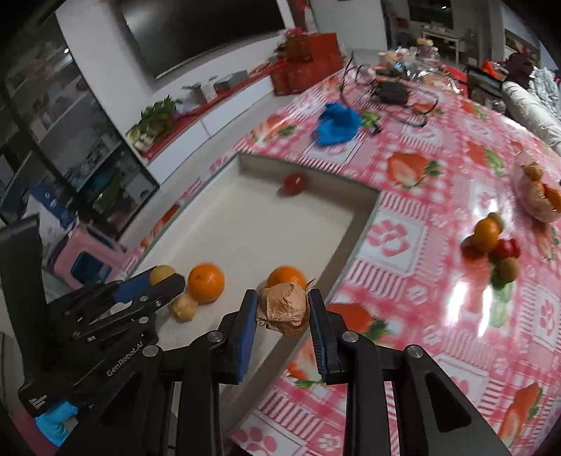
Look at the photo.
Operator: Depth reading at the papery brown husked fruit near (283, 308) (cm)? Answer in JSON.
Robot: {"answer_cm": 10.8}
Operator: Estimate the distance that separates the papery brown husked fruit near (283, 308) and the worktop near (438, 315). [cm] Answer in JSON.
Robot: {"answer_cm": 14.7}
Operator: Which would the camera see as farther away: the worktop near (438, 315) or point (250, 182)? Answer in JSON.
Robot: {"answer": "point (250, 182)"}
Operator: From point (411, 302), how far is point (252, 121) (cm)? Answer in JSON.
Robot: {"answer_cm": 180.4}
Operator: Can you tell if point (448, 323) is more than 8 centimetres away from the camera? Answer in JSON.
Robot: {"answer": true}
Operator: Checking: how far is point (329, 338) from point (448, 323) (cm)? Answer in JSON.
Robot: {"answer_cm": 14.9}
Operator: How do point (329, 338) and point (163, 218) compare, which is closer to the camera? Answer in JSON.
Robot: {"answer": "point (329, 338)"}
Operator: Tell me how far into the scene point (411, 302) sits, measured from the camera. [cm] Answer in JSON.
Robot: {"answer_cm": 16.3}
